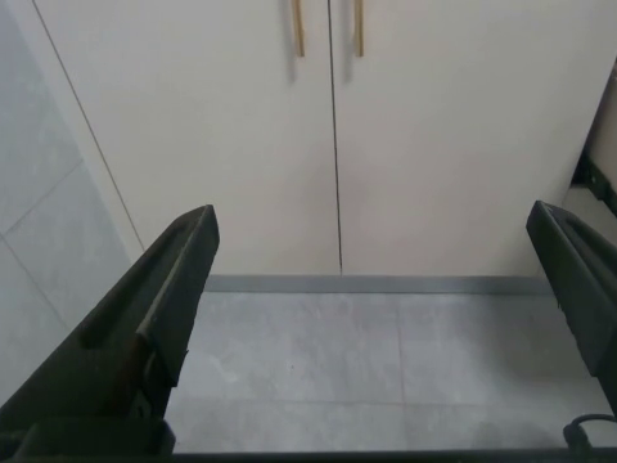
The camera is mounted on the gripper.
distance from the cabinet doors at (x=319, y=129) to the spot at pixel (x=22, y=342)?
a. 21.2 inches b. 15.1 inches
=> a
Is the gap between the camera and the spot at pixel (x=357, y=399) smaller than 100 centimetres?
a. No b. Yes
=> b
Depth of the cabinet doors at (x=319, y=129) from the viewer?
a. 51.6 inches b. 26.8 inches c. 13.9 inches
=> b
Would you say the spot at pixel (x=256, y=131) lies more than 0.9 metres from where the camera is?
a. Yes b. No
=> b
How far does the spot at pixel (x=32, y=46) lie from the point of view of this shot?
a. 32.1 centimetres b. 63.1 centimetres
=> b
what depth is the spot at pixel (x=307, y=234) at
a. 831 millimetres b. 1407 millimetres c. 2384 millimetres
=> a
